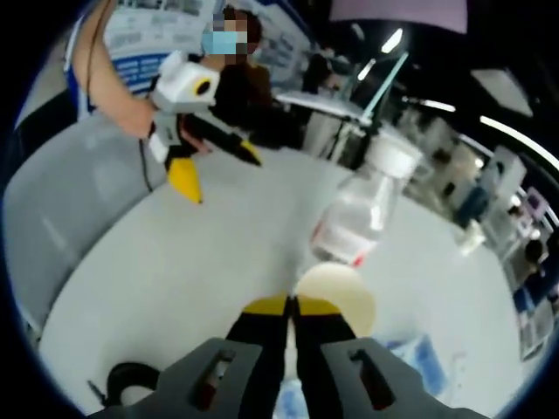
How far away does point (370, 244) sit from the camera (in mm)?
133

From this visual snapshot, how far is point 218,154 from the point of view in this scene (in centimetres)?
39.7

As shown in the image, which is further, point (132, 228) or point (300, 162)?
point (300, 162)

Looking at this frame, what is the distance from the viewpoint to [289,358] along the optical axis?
140 millimetres

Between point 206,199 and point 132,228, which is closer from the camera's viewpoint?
point 132,228

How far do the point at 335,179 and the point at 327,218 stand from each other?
1.011 feet

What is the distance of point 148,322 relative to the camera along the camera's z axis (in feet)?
0.404

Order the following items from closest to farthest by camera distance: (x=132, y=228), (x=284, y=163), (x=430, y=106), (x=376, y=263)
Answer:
(x=132, y=228), (x=376, y=263), (x=284, y=163), (x=430, y=106)

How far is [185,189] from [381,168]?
0.161 meters

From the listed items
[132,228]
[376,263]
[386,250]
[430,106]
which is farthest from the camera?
[430,106]

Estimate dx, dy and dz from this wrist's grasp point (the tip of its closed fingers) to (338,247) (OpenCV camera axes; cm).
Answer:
(2.9, -2.8, 1.7)

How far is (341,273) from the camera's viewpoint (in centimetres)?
14.0

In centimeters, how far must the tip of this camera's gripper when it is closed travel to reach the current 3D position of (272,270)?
9.4

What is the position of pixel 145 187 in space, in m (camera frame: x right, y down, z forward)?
(-0.262, -0.048, 0.263)

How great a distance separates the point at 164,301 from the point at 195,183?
0.129 m

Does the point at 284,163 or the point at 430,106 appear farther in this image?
the point at 430,106

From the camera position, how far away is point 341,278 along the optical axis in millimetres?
137

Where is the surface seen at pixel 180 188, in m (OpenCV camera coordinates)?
(-0.101, -0.023, 0.151)

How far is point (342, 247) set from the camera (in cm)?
14.3

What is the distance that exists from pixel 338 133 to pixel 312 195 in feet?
4.293

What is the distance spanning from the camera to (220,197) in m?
0.288

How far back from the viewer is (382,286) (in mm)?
230

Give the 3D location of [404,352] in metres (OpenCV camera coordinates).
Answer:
(0.142, 0.170, 0.145)

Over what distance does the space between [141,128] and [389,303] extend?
0.429 m

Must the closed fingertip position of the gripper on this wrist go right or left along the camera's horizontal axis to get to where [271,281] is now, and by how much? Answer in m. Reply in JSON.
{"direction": "left", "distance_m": 0.031}

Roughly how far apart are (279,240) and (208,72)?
0.243 m

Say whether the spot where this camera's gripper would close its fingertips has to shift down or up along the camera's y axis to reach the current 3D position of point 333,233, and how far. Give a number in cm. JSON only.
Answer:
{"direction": "up", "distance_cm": 3.9}
